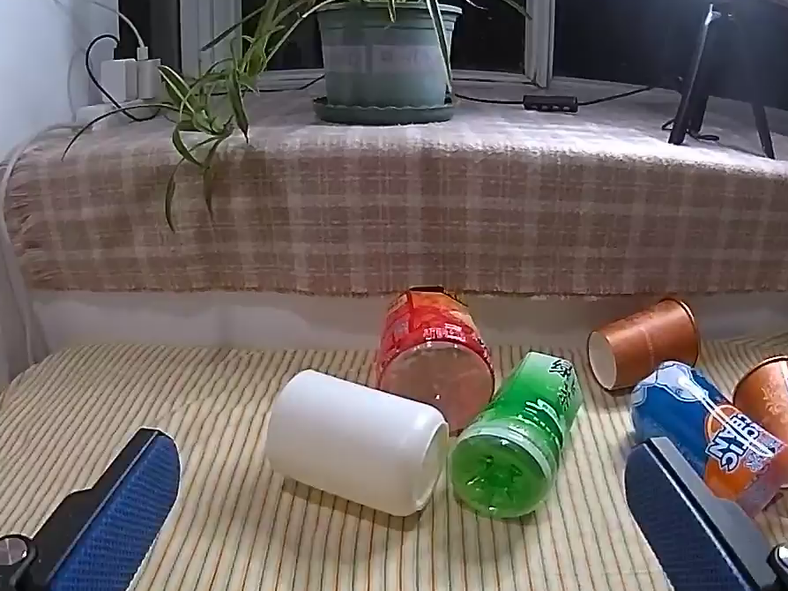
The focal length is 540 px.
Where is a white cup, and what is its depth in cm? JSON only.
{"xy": [353, 441], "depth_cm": 30.4}
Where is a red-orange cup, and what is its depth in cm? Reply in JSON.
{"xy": [774, 393], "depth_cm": 33.2}
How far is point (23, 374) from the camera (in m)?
0.451
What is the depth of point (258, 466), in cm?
36.3
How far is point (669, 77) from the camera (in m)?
1.127
